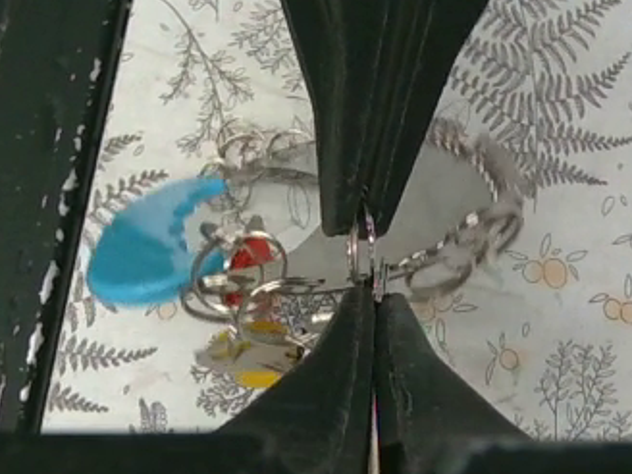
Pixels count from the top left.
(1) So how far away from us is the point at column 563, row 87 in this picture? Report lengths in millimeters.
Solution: 336 millimetres
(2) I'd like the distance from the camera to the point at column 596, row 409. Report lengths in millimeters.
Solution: 301 millimetres
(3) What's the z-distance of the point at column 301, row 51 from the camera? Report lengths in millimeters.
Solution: 168 millimetres
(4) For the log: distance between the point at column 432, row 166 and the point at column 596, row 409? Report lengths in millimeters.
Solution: 122 millimetres
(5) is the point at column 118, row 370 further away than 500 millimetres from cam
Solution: no
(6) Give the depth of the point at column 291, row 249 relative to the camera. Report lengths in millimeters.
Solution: 310 millimetres
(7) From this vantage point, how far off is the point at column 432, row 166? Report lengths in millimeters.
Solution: 322 millimetres
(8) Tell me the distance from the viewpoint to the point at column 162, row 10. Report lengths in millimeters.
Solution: 333 millimetres
